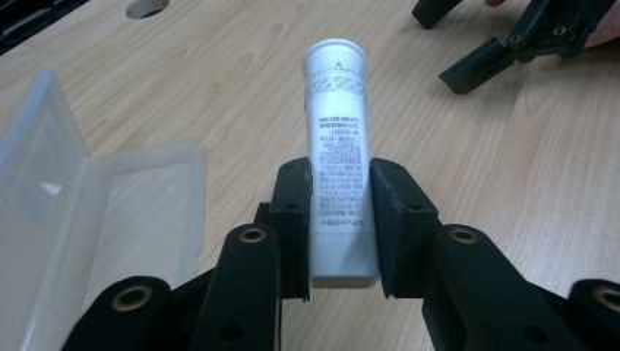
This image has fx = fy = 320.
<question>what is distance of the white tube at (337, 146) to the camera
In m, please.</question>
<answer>Approximately 0.103 metres.</answer>
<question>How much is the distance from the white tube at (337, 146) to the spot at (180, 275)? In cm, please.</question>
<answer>Approximately 12.8 centimetres.</answer>
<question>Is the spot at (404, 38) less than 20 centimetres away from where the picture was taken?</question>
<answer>No.</answer>
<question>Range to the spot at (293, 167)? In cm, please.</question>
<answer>Approximately 9.9 centimetres.</answer>
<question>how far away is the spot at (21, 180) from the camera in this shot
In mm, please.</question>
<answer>Approximately 131 millimetres.</answer>
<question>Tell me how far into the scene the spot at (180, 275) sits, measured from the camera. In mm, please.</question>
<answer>Approximately 177 millimetres.</answer>
